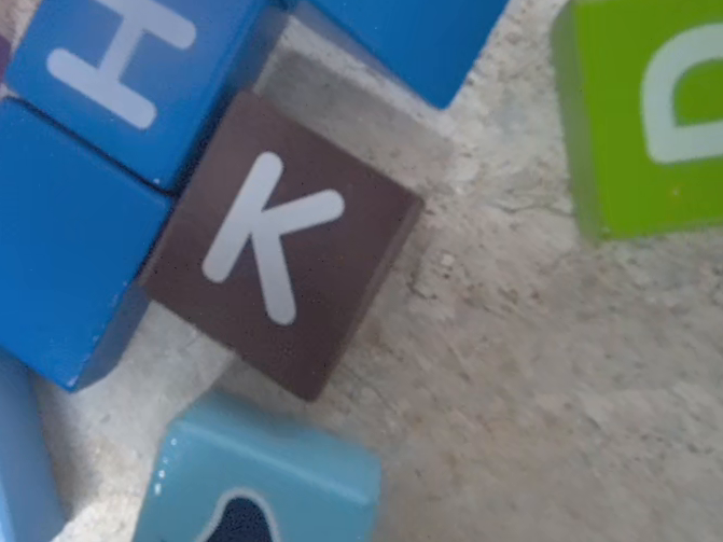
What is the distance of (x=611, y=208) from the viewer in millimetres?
97

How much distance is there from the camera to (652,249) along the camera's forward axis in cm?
11.2

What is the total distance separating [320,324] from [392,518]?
35 millimetres

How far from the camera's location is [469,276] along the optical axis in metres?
0.12

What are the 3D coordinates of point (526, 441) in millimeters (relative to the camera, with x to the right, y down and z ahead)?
(24, 23, 116)

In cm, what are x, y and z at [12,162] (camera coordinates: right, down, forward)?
(-5.1, -1.5, 10.0)

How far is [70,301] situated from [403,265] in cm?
5.0

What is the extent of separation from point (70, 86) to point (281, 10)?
0.03 metres

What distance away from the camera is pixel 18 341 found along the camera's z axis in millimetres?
104

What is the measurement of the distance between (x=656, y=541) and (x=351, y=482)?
0.05 metres

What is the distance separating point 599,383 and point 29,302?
3.35 inches

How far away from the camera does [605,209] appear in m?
0.10

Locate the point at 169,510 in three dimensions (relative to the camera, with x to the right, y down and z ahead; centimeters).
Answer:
(-2.6, 2.9, 9.7)

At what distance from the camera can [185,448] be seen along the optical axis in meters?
0.10

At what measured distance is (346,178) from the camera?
0.10 metres

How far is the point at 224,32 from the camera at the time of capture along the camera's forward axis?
0.10m

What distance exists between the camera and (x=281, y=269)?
0.10m
